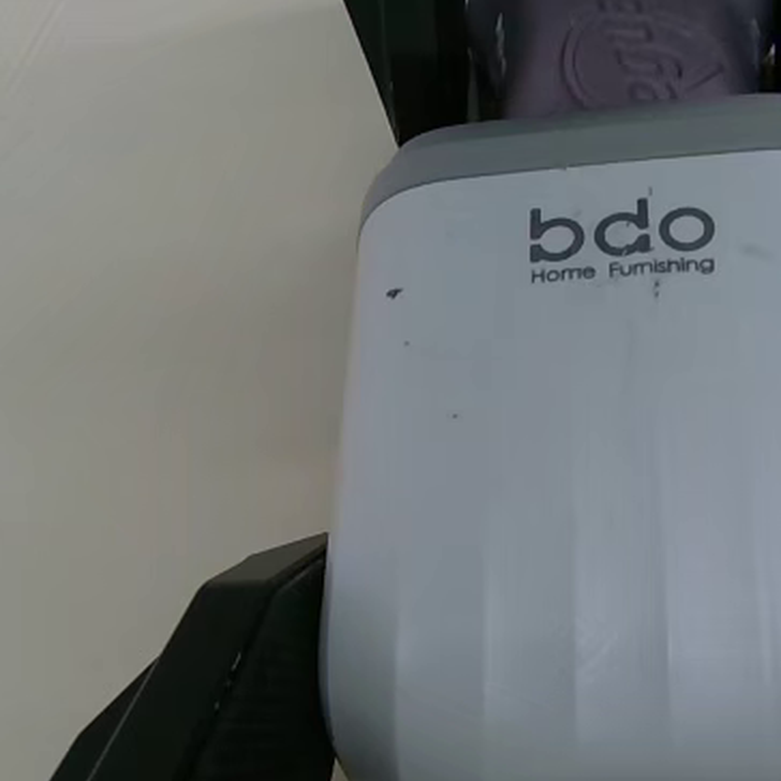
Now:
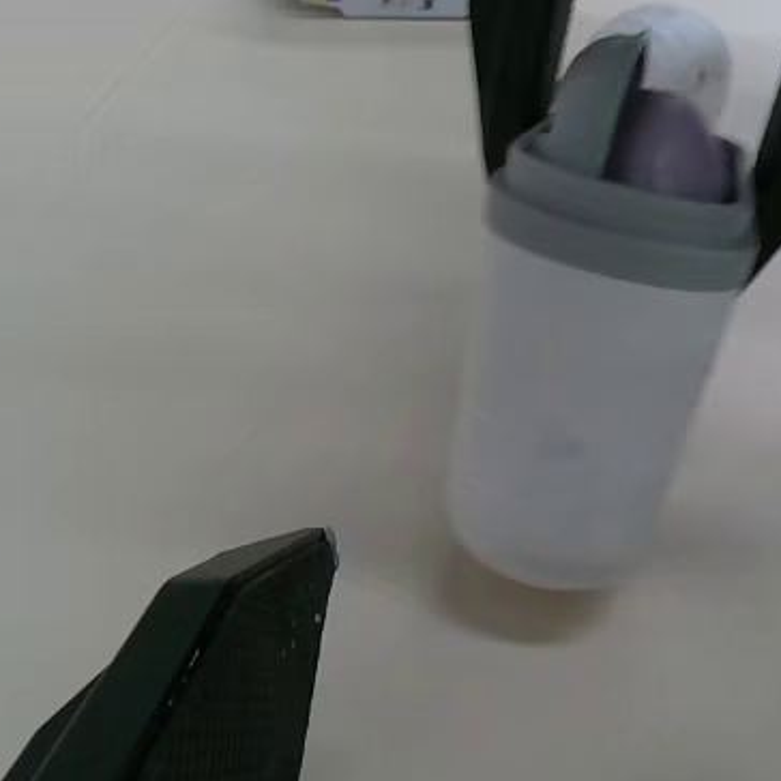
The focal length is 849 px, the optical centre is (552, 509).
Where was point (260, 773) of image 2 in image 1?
on the gripper
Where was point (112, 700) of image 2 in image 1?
on the gripper
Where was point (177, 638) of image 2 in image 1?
on the gripper
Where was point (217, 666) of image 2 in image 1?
on the gripper
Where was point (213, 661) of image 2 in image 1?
on the gripper
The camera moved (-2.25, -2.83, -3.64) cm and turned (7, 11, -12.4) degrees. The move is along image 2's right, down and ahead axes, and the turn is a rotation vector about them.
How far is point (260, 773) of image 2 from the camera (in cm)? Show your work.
Match in image 1: it moves with the camera, so can't triangulate
Depth by eye ≈ 7.6 cm
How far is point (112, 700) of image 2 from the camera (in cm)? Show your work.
Match in image 1: it moves with the camera, so can't triangulate
Depth by eye ≈ 6.2 cm
